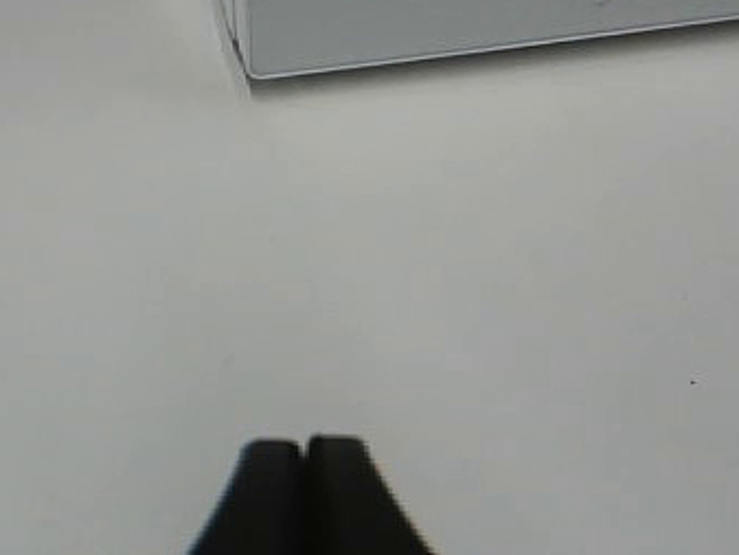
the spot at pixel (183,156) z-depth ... 49 cm
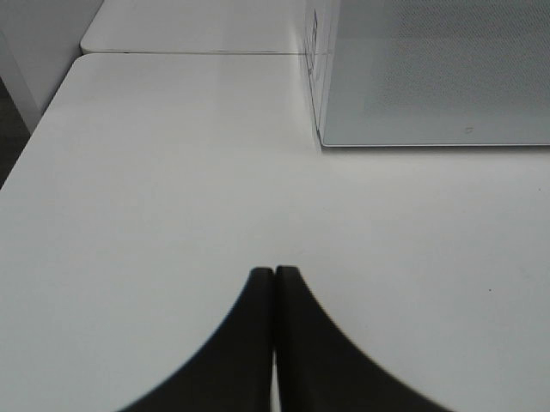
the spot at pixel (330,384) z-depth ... 7 cm
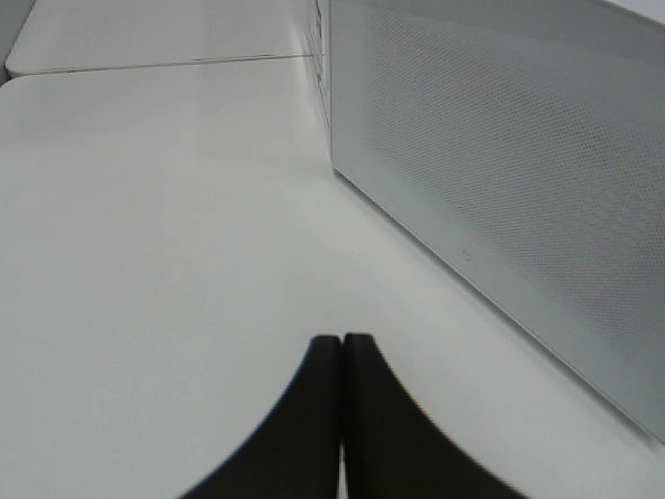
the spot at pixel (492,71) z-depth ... 31 cm
